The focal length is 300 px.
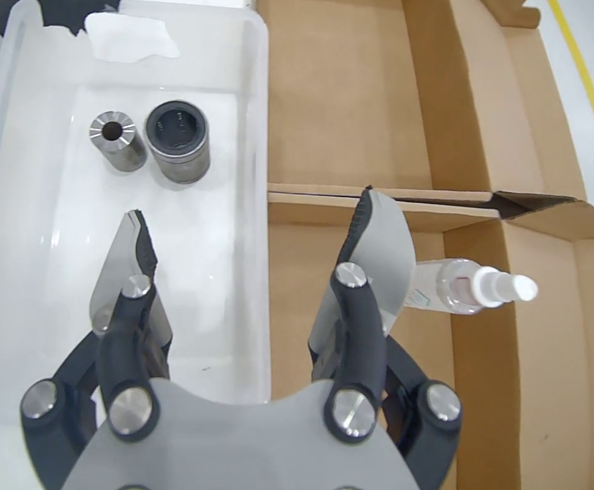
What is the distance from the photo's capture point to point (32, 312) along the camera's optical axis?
235mm

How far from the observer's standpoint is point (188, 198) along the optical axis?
0.282 metres

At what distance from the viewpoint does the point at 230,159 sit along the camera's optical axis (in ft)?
0.970

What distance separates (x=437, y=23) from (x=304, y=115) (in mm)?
190

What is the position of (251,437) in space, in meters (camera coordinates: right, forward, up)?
(-0.009, 0.058, -0.036)

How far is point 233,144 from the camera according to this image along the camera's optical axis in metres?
0.298

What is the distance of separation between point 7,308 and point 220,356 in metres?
0.177

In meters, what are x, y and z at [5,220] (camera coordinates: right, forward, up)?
(-0.217, 0.189, 0.016)

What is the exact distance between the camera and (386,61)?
0.351 m

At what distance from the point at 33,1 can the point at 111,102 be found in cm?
10.7

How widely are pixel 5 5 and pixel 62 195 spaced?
1.119 feet

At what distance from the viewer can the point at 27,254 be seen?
0.229 meters

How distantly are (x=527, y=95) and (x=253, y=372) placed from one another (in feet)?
1.744

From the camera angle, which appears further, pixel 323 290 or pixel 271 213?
pixel 323 290

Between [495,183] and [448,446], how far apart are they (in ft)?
0.918

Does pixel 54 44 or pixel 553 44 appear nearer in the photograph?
pixel 54 44

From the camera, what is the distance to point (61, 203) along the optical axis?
0.250m

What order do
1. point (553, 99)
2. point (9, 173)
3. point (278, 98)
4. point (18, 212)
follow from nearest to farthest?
1. point (9, 173)
2. point (18, 212)
3. point (278, 98)
4. point (553, 99)

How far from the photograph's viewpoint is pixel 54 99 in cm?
24.6

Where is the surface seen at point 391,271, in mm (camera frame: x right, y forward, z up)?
(29, 99, -8)

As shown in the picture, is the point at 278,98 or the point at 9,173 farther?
the point at 278,98

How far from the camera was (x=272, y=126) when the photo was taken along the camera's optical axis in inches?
12.12

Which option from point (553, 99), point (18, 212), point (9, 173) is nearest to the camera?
point (9, 173)
